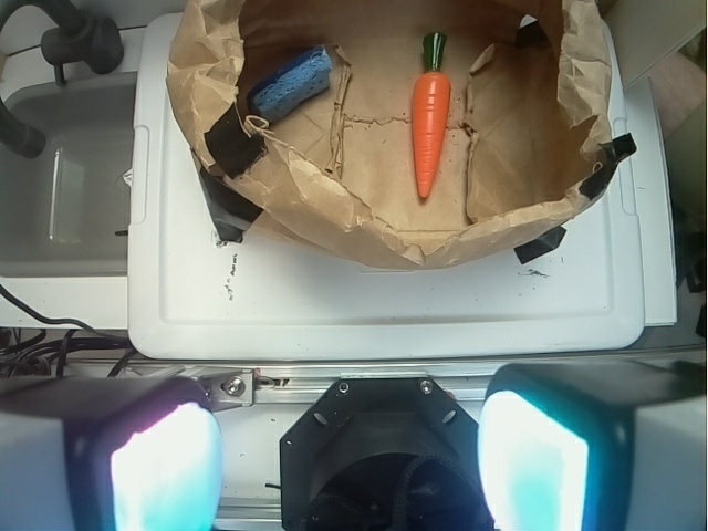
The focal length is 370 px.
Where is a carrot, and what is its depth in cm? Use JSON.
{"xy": [429, 121], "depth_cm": 26.8}
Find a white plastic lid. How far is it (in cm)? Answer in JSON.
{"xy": [376, 310], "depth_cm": 27.9}
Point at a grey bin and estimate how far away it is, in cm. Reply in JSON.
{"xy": [61, 176], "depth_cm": 32.0}
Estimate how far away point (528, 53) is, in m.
0.277
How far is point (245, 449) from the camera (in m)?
0.279
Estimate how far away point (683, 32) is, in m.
0.209
